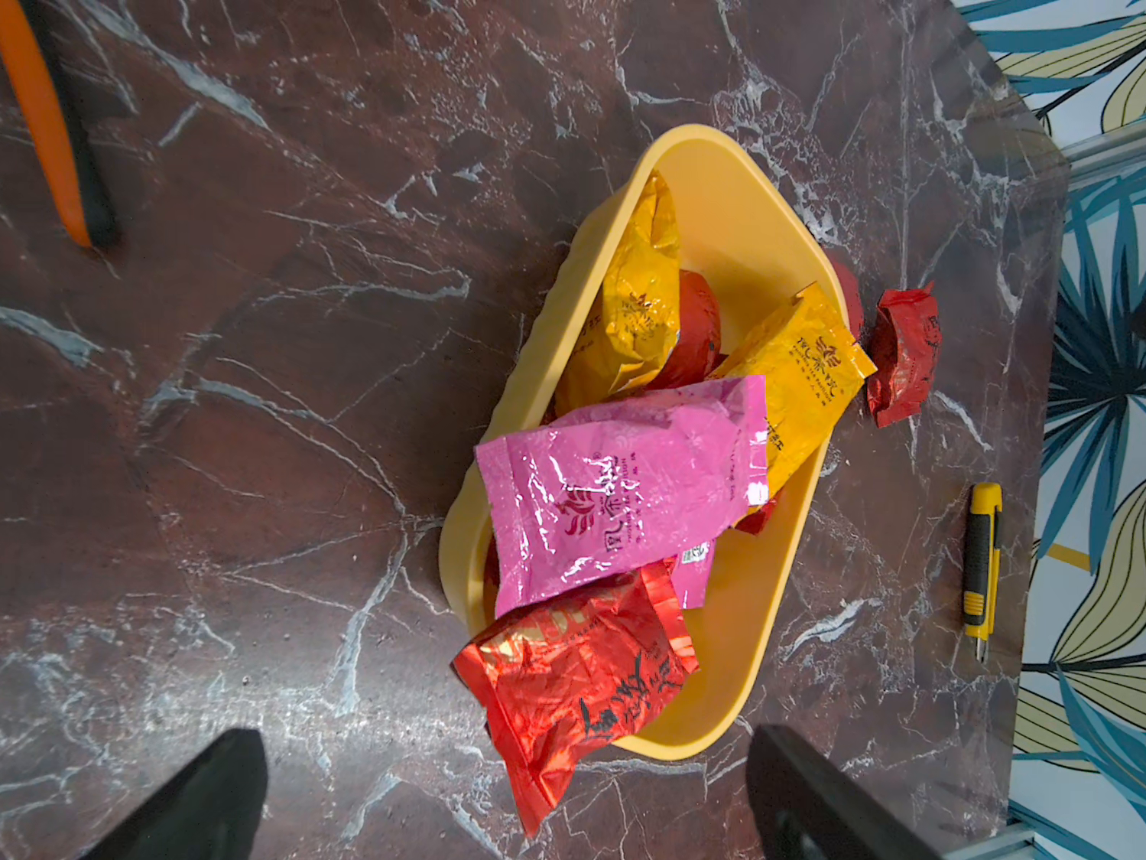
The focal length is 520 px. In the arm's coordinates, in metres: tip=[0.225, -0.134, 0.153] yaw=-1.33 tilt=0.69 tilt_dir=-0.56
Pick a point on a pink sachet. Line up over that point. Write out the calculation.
Pink sachet: pixel (621, 486)
Going straight down, the gripper lands at: (335, 583)
Offset right in the image ≈ 0.071 m
Offset up in the image ≈ 0.040 m
Image right, in the arm's axes = (cos(yaw), sin(yaw)) = (cos(-1.33), sin(-1.33)) = (0.238, -0.971)
Image up, in the arm's axes = (-sin(yaw), cos(yaw)) = (0.971, 0.238)
Move = offset right * image right + offset up * image up = 0.071 * (0.238, -0.971) + 0.040 * (0.971, 0.238) = (0.056, -0.059) m
Target = tip + move = (0.225, -0.134) + (0.056, -0.059) = (0.281, -0.193) m
Length of the move = sqrt(0.056^2 + (-0.059)^2) = 0.081 m
Already lined up (within 0.02 m)? 0.081 >= 0.02, so no
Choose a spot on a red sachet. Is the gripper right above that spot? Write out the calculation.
Red sachet: pixel (575, 671)
Going straight down, the gripper lands at: (335, 583)
Offset right in the image ≈ 0.054 m
Offset up in the image ≈ -0.014 m
Image right, in the arm's axes = (cos(yaw), sin(yaw)) = (cos(-1.33), sin(-1.33)) = (0.238, -0.971)
Image up, in the arm's axes = (-sin(yaw), cos(yaw)) = (0.971, 0.238)
Move = offset right * image right + offset up * image up = 0.054 * (0.238, -0.971) + (-0.014) * (0.971, 0.238) = (-0.001, -0.056) m
Target = tip + move = (0.225, -0.134) + (-0.001, -0.056) = (0.224, -0.190) m
Length of the move = sqrt((-0.001)^2 + (-0.056)^2) = 0.056 m
Lined up (within 0.02 m)? 0.056 >= 0.02, so no
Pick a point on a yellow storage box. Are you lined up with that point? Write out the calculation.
Yellow storage box: pixel (753, 250)
Going straight down, the gripper lands at: (335, 583)
Offset right in the image ≈ 0.207 m
Offset up in the image ≈ 0.152 m
Image right, in the arm's axes = (cos(yaw), sin(yaw)) = (cos(-1.33), sin(-1.33)) = (0.238, -0.971)
Image up, in the arm's axes = (-sin(yaw), cos(yaw)) = (0.971, 0.238)
Move = offset right * image right + offset up * image up = 0.207 * (0.238, -0.971) + 0.152 * (0.971, 0.238) = (0.197, -0.165) m
Target = tip + move = (0.225, -0.134) + (0.197, -0.165) = (0.422, -0.299) m
Length of the move = sqrt(0.197^2 + (-0.165)^2) = 0.257 m
Lined up (within 0.02 m)? 0.257 >= 0.02, so no
